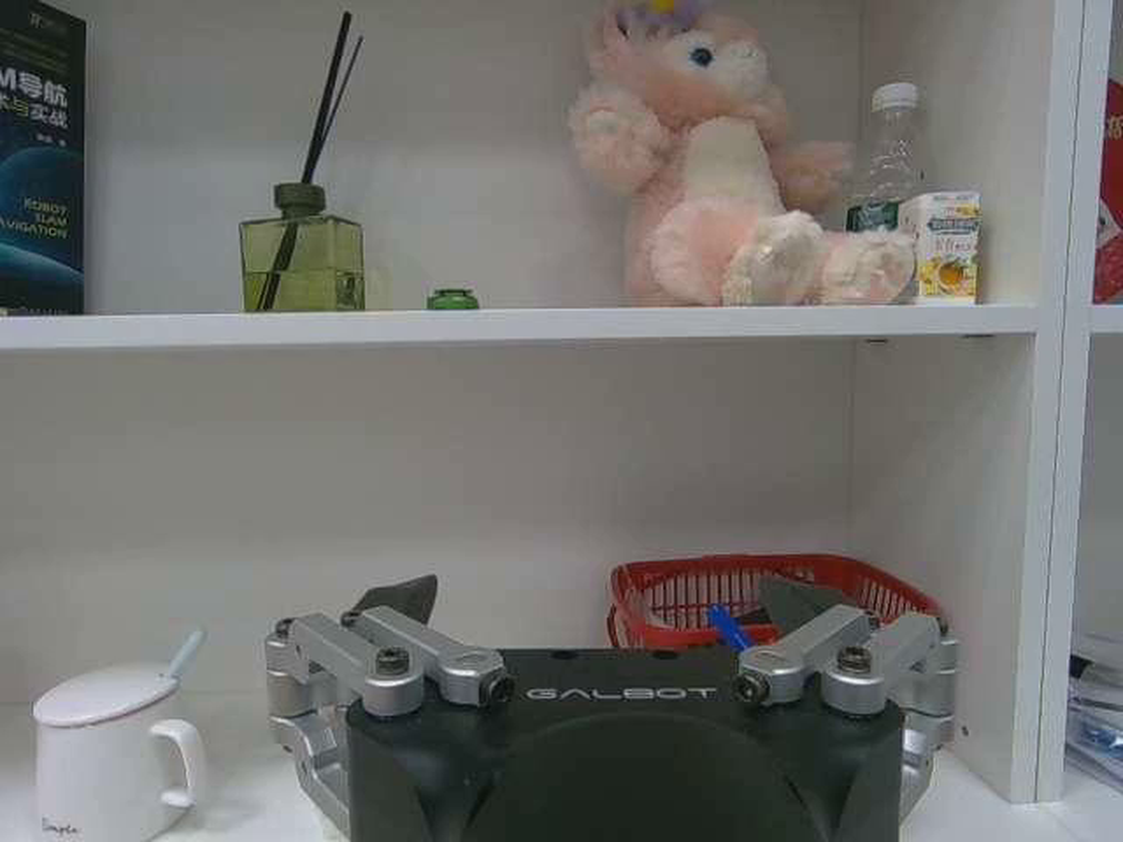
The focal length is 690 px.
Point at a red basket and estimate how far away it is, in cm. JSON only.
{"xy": [660, 597], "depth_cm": 67.3}
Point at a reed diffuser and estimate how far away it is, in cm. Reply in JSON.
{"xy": [302, 258], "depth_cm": 56.7}
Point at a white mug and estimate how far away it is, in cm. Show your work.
Pixel: (123, 762)
Endpoints: (37, 757), (202, 750)
Span in pixels = √((202 − 37)² + (757 − 750)²) = 165 px
Real span ≈ 10.0 cm
Depth = focal length × real span / span in pixels = 690 × 10.0 / 165 = 41.8 cm
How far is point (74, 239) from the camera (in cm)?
58.8
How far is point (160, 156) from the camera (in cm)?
60.8
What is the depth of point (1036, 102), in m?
0.441
